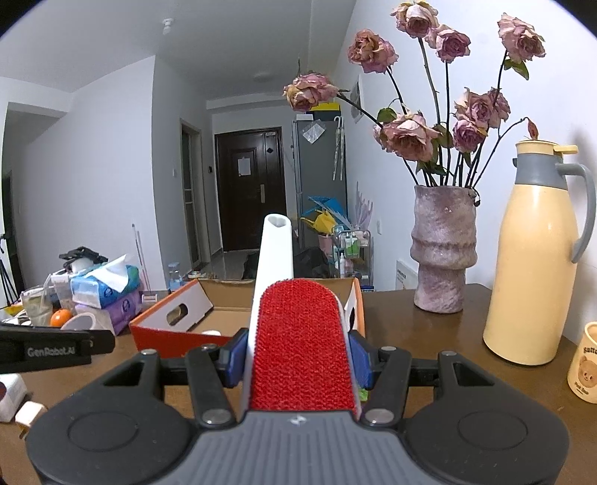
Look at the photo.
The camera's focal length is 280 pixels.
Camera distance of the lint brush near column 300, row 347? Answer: 121 millimetres, roughly.
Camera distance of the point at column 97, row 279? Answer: 433 millimetres, roughly.
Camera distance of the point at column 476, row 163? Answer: 391 millimetres, roughly.
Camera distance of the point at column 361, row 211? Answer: 2313 millimetres, roughly.
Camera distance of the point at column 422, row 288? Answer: 511 millimetres, roughly.
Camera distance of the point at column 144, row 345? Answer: 351 millimetres, roughly.
